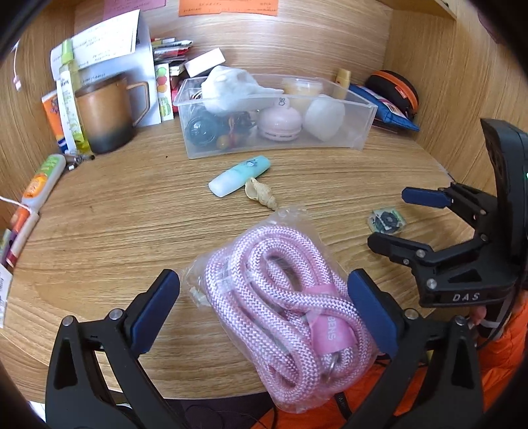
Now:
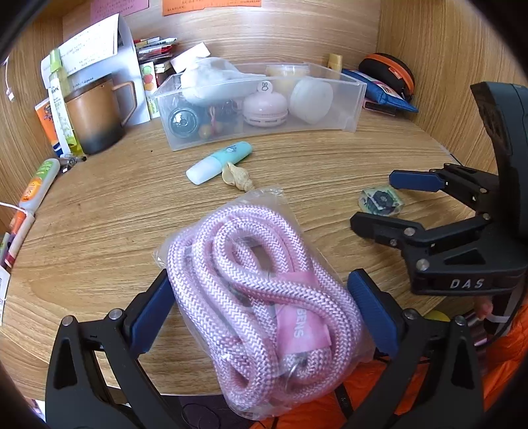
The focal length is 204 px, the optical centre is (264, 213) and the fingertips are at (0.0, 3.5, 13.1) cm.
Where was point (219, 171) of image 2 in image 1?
[241, 185]
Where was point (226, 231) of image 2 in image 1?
[261, 250]
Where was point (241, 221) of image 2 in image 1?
[271, 242]
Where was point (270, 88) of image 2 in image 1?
[286, 104]
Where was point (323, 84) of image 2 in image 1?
[337, 105]
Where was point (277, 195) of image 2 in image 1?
[301, 215]
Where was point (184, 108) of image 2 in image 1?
[203, 117]
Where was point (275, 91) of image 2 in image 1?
[291, 107]
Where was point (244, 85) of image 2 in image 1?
[263, 100]
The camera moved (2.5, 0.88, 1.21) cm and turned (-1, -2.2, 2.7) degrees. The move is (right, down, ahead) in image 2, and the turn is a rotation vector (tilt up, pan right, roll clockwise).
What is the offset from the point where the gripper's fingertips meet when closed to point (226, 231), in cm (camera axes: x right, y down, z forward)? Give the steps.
In image 1: (261, 250)
Lens distortion: small
With the camera's turn undone = (261, 250) rotated by (1, 2.2, -2.7) degrees = (270, 246)
Shift in x = 270 - 226 = 44 px
Pixels from centre = 270 - 264 = 6 px
Depth = (focal length · move right - pixels from centre · move ahead) / shift = (204 · 2.5 - 6 · 1.21) / 44 = (510 - 7.26) / 44 = 502.74 / 44 = 11.4 cm
Right of the camera = (x - centre x) · depth / focal length = (226 - 264) · 11.4 / 204 = -2.1 cm
Down from the camera = (y - centre y) · depth / focal length = (231 - 213) · 11.4 / 204 = 1.0 cm
Offset = (right, down, depth) - fingertips = (-2.1, 1.0, 11.4) - (0.0, 3.5, 13.1) = (-2.1, -2.5, -1.7) cm
Between the fingers? no
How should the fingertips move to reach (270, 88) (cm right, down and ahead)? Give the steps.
In image 1: (286, 104)
Lens distortion: too large to triangulate
Depth ≈ 19.1 cm
Right of the camera ≈ 0.6 cm
Down from the camera ≈ -13.6 cm
Offset = (right, down, depth) - fingertips = (0.6, -13.6, 19.1) - (0.0, 3.5, 13.1) = (0.6, -17.1, 6.0) cm
Between the fingers? no
